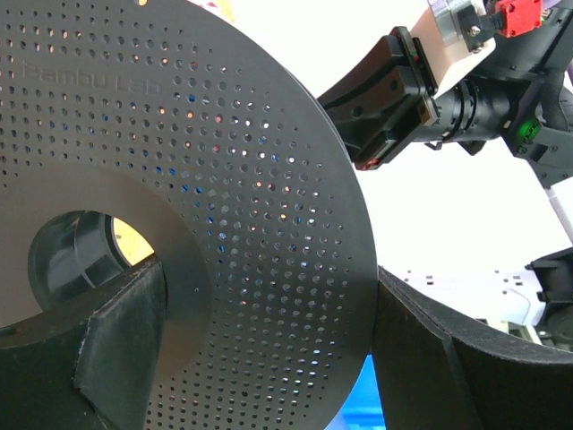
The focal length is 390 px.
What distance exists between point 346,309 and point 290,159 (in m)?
0.05

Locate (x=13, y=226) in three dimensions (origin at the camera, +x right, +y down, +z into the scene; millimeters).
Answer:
(-96, 4, 131)

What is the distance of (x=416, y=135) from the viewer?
1.012ft

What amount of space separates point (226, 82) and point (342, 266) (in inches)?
2.67

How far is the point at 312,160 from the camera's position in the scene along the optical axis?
0.12 meters

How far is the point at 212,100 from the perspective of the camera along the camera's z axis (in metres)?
0.12

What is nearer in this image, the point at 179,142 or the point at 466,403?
the point at 466,403

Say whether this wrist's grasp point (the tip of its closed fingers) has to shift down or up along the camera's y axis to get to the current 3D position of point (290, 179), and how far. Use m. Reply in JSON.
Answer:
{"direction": "up", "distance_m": 0.031}

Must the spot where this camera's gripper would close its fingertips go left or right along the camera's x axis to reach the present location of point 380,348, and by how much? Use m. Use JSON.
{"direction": "right", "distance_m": 0.037}

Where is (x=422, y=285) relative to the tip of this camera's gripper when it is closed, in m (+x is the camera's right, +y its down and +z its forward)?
(0.182, 0.071, 0.357)

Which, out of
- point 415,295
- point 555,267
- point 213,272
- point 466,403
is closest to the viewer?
point 466,403

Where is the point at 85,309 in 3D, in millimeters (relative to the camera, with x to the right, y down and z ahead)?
(-47, 22, 88)

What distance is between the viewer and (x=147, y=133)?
0.393ft

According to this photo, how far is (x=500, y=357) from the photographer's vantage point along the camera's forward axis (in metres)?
0.06

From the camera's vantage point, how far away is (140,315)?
10.9 cm

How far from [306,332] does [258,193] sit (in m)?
0.05

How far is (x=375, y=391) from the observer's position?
2.516ft

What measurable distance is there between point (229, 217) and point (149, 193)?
0.03m

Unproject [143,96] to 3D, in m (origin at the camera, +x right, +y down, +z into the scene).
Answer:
(-0.044, -0.037, 0.118)

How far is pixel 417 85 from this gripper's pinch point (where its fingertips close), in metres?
0.19

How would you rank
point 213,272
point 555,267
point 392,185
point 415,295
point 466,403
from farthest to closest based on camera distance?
1. point 392,185
2. point 555,267
3. point 213,272
4. point 415,295
5. point 466,403

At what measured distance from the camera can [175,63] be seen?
115mm

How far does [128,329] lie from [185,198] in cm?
4.4

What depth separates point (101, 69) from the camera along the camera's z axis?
117 mm

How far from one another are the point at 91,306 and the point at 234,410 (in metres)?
0.08

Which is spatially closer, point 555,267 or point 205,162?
point 205,162

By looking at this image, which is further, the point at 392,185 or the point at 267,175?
the point at 392,185
